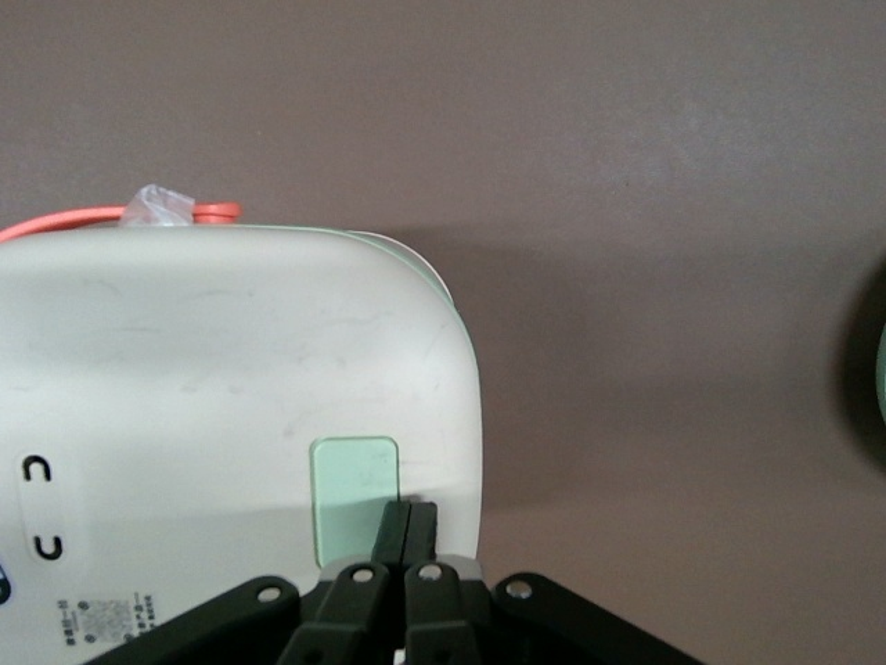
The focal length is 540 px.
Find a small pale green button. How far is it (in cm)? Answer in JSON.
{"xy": [355, 478], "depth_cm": 15.5}
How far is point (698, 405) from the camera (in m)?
0.348
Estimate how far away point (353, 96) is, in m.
0.307
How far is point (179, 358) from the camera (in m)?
0.147
